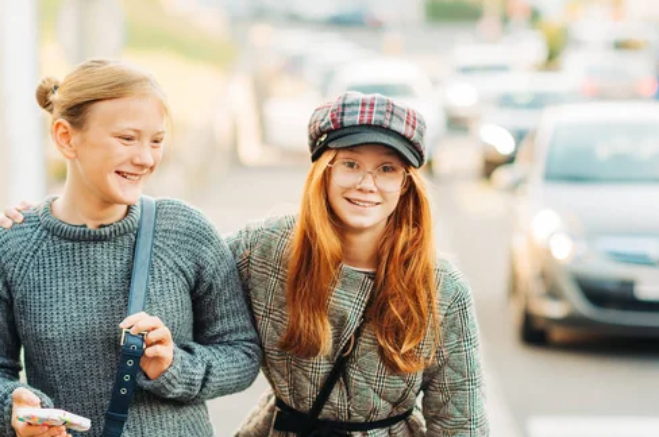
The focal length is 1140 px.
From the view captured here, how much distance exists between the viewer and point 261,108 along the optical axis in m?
25.6

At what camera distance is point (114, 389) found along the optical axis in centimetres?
236

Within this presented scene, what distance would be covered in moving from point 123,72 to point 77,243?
0.38m

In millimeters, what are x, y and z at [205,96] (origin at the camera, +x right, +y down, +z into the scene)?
(-2158, -2134, 19992)

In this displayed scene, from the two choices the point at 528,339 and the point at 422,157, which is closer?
the point at 422,157

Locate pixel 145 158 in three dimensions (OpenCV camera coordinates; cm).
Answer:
(-39, -13, 240)

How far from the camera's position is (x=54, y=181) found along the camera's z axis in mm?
12365

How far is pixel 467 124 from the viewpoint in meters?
23.7

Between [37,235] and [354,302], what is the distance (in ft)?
2.41

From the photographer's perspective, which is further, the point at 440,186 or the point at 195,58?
the point at 195,58

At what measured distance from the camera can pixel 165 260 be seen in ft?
8.10

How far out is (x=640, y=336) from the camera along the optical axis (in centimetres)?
804

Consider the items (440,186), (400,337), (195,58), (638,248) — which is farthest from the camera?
(195,58)

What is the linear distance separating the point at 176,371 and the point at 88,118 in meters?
0.56

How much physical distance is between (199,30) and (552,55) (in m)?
13.6

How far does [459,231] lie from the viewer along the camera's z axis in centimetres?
1265

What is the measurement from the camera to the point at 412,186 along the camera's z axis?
8.78 feet

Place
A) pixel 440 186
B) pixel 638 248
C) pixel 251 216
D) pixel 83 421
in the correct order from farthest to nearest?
pixel 440 186 → pixel 251 216 → pixel 638 248 → pixel 83 421

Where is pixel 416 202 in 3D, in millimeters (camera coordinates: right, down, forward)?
(205, -36, 2694)

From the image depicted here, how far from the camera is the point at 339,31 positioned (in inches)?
2774

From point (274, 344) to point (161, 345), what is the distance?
1.34 feet

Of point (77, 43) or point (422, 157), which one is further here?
point (77, 43)

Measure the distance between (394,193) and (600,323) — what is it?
528cm
